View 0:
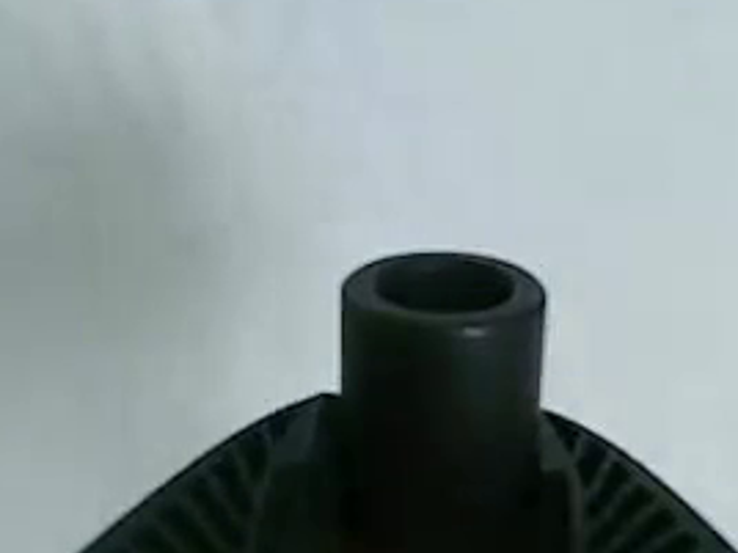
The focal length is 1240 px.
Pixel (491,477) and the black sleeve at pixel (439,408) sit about 0.4 in from each other.
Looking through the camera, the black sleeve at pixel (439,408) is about 4.7 in away.
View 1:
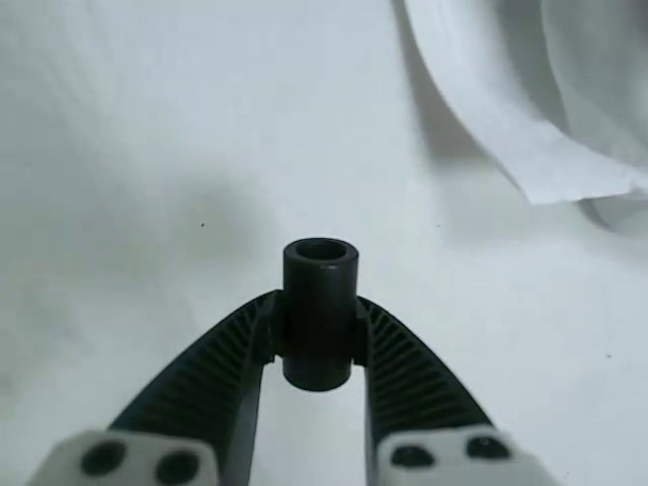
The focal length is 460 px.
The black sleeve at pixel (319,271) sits 4.6 in from the camera.
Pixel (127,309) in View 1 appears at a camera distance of 6.7 in.
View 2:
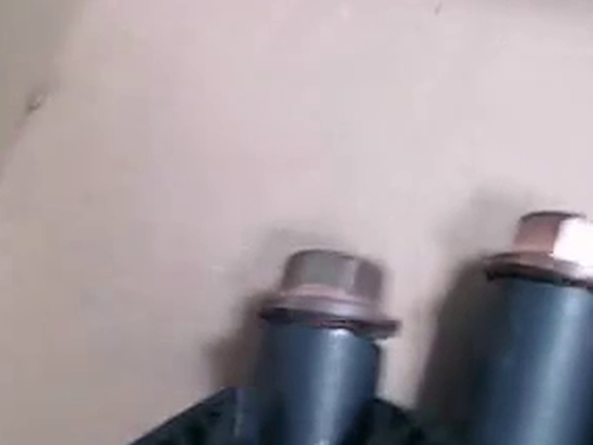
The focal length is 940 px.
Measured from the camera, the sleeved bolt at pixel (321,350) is 5.1 in away.
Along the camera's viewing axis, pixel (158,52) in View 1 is 5.8 in out.
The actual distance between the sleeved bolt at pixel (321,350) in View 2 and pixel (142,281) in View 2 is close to 1.7 in.
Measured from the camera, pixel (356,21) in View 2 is 6.8 in away.
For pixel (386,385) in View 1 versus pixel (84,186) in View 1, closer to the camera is pixel (386,385) in View 1.
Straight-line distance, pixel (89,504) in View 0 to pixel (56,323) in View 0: 1.0 in.
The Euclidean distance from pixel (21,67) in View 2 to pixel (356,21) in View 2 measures 2.4 in.
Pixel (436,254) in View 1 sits 6.6 in from the camera.
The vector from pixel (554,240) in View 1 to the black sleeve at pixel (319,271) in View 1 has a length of 3.9 in.
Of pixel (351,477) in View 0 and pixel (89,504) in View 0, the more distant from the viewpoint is pixel (89,504) in View 0.
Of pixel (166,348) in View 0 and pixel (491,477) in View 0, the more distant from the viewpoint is pixel (166,348) in View 0.
